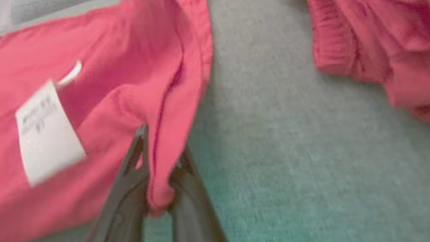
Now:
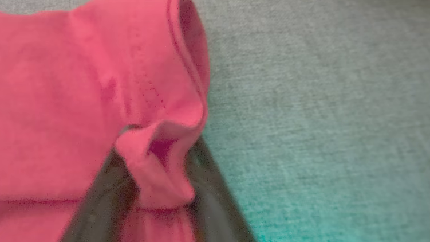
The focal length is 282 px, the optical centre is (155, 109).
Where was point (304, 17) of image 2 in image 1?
[390, 174]
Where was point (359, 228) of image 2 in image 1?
out of view
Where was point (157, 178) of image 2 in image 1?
moved
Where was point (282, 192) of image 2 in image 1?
out of view
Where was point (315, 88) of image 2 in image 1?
out of view
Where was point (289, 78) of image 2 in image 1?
out of view
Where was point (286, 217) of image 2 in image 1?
out of view
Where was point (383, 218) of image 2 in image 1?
out of view
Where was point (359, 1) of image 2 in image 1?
out of view
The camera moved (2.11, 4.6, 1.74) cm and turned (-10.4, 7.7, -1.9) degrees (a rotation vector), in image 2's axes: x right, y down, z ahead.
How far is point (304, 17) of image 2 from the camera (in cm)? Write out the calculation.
Same point in image 1: (390, 174)
Lens distortion: too large to triangulate
Depth by eye ≈ 11.6 cm
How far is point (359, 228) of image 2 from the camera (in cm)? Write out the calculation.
Same point in image 1: out of view, so can't triangulate
Depth by eye ≈ 8.2 cm
